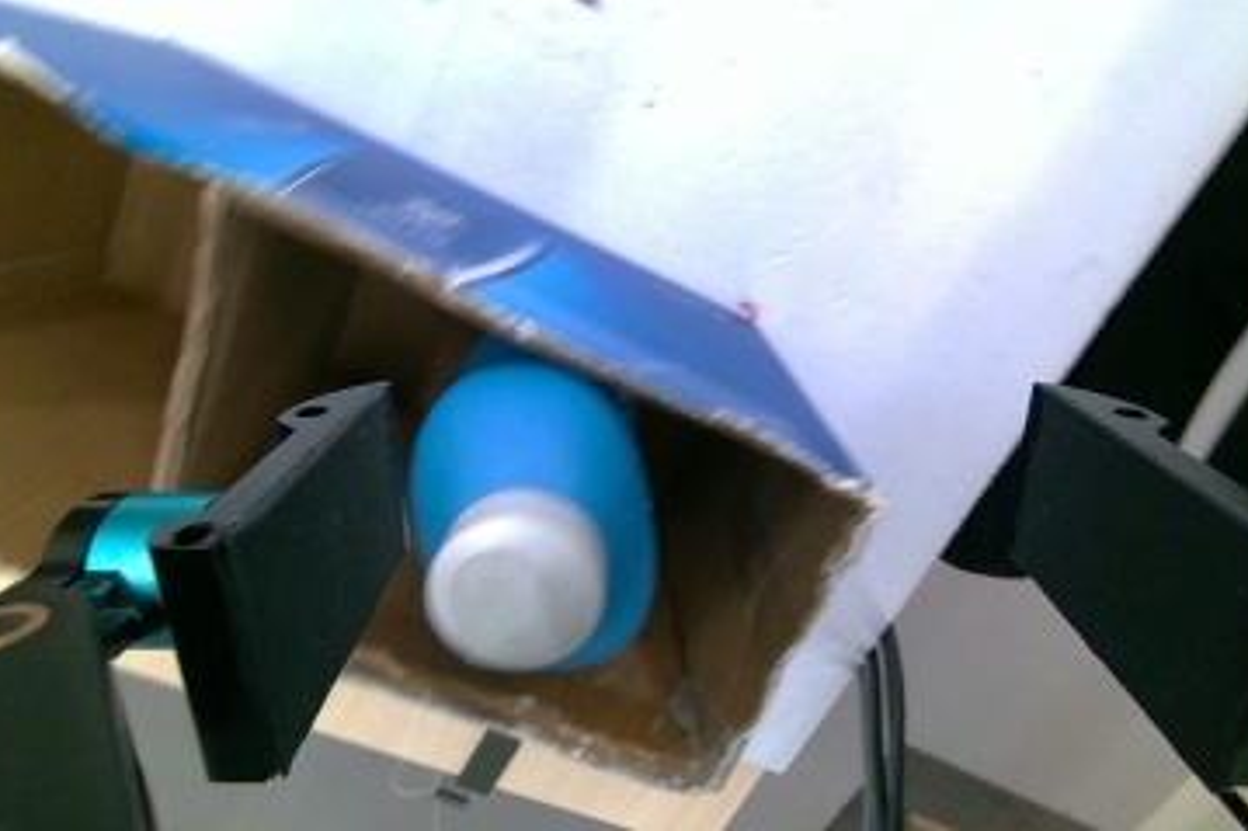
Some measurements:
- Could you tell me the width of the white cap? I need it in cm.
- about 3.3 centimeters
- what is distance of the box to the camera
I need it in cm.
- about 26.9 centimeters
